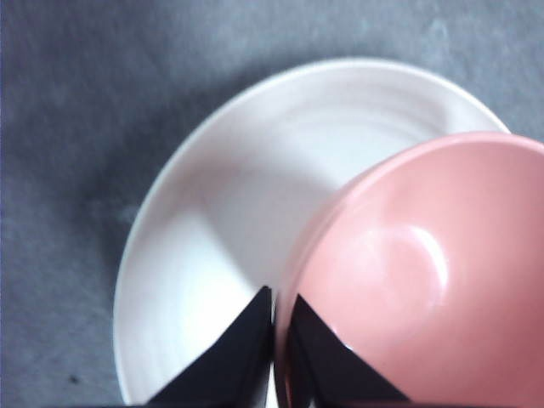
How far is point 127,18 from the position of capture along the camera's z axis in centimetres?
15.8

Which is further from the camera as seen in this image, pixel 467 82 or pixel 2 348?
pixel 467 82

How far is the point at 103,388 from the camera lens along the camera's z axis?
0.158 m

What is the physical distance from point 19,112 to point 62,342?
0.300 ft

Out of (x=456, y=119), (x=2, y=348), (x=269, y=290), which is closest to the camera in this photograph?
(x=269, y=290)

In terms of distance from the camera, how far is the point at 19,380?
0.495 ft

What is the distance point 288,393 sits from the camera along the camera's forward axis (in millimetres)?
94

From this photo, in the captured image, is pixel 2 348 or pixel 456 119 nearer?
pixel 2 348

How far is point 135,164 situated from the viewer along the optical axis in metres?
0.160

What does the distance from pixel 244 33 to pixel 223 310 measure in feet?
0.394

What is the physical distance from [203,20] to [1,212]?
0.365 feet

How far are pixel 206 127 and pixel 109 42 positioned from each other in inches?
2.27

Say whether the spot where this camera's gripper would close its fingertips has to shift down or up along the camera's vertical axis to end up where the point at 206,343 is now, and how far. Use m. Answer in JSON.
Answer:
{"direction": "down", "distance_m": 0.028}

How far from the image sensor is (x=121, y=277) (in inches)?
5.38

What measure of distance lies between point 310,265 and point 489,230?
0.232 ft

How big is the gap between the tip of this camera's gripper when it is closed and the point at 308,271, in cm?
2.6

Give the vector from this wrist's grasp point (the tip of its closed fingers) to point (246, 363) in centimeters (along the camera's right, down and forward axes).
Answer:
(-0.7, 0.3, -4.4)

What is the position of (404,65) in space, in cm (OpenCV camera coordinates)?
(6.1, -6.8, 18.8)

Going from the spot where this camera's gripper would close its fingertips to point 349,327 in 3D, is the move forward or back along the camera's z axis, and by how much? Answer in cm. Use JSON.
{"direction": "forward", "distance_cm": 3.1}

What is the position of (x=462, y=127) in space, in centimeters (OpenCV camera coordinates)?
(8.4, -3.5, 17.6)

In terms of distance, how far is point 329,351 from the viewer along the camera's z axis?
8.2cm

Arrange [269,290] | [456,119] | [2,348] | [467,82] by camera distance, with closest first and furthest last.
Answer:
[269,290]
[2,348]
[456,119]
[467,82]

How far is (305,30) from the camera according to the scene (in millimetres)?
175

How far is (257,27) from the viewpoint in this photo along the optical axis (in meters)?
0.170

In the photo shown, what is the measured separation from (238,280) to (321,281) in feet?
0.122

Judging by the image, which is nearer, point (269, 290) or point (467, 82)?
point (269, 290)

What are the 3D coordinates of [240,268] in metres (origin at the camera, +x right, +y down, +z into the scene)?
(-0.016, 0.027, 0.165)
